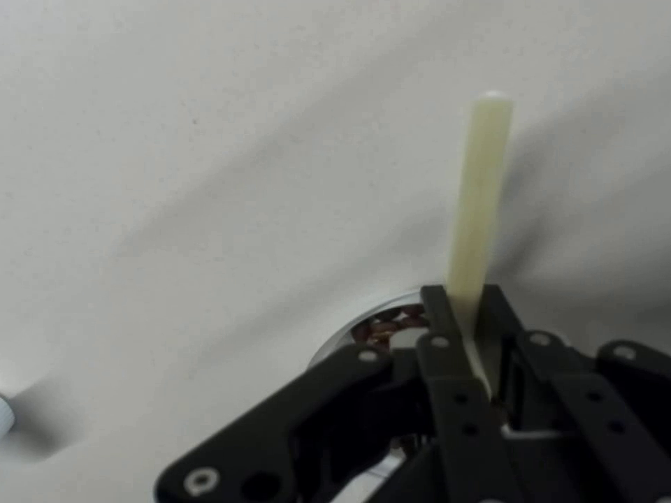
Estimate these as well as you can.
farther from camera: the white spoon at (x=479, y=202) or the point at (x=298, y=116)? Reply in plain English.
The more distant is the point at (x=298, y=116).

How far is the point at (x=243, y=181) away from the white spoon at (x=479, y=202) (cm)? Reply in plain English.
Around 8.4 centimetres, point to point.

Camera distance of the point at (x=623, y=306) (cm)? Reply in plain English.
Approximately 18.3 centimetres.

Report the depth value at the point at (x=243, y=181). [cm] Reply in plain English.
Somewhere near 18.5 centimetres.

Which of the point at (x=618, y=324) and the point at (x=104, y=358) is the camera farther from? Reply in plain English.
The point at (x=104, y=358) is further away.

Depth of the point at (x=528, y=253) from the viewer (cm)? Reply in plain English.
18.0 centimetres, roughly.

Distance of the point at (x=387, y=256) from the lens (cm)? Reply in plain English.
Looks like 18.9 centimetres.

What's the as-the-crow-flies distance from the point at (x=298, y=116) to the point at (x=528, y=253) (cm)? Reply in plain English.
9.3 centimetres or so.

